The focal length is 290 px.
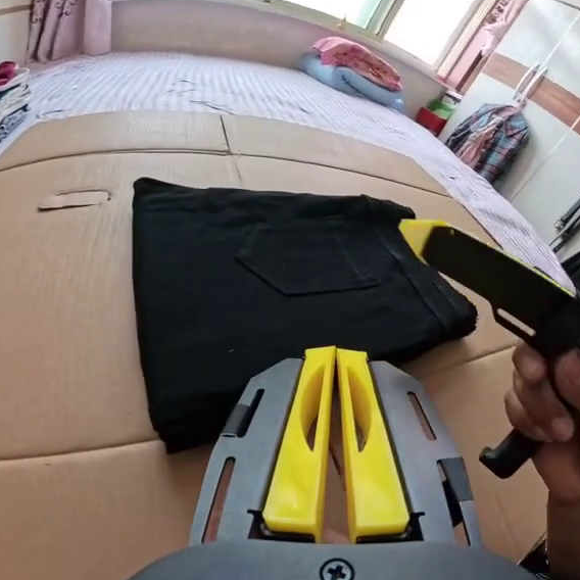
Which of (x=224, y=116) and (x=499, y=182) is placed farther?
(x=499, y=182)

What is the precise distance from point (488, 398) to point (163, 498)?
409 millimetres

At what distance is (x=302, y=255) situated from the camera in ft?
1.139

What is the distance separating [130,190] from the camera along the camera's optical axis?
41.8 cm

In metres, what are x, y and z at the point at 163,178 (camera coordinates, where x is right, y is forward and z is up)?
(-0.215, 0.462, 0.195)

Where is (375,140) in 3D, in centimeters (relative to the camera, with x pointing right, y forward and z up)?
(32.7, 109.6, 62.9)

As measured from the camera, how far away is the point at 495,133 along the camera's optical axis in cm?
178.5

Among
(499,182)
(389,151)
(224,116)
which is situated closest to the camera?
(224,116)

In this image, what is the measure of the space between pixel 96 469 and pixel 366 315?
0.957 ft

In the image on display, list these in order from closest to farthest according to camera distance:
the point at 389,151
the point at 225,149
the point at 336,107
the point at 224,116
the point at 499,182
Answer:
1. the point at 225,149
2. the point at 224,116
3. the point at 389,151
4. the point at 336,107
5. the point at 499,182

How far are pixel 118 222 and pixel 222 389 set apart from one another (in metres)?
0.294

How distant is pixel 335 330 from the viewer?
0.911 feet

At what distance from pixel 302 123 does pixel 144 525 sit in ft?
3.675

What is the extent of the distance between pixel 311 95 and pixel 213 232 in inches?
55.66

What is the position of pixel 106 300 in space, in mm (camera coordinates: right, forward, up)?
(-196, 280, -3)

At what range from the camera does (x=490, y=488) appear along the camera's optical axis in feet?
0.743

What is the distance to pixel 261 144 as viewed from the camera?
25.80 inches

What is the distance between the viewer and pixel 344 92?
69.38 inches

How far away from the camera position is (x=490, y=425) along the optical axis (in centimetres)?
29.0

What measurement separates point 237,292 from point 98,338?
0.146m

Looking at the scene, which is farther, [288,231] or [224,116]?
[224,116]

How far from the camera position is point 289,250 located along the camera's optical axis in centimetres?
34.8
